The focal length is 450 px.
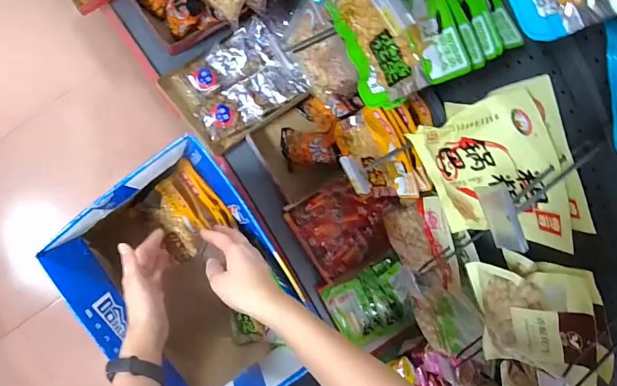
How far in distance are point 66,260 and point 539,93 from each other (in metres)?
0.57

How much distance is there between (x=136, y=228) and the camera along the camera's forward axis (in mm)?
684

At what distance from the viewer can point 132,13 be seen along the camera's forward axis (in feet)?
3.19

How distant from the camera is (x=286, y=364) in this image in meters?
0.54

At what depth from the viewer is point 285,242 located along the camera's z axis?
109.7 cm

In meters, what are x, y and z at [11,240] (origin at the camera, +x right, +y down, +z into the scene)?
(-0.866, 0.113, 1.109)

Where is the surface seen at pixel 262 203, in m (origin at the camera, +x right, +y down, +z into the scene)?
(-0.107, 0.026, 1.052)

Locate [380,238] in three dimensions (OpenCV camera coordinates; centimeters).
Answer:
(17.5, 10.3, 107.1)

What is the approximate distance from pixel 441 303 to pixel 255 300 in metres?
0.55

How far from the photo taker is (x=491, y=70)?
580mm

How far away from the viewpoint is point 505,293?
21.87 inches

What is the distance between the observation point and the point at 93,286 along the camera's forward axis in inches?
19.55

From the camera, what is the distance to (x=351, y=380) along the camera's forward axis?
1.220ft

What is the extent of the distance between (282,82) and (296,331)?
0.72 metres

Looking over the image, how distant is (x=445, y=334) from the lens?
2.806ft
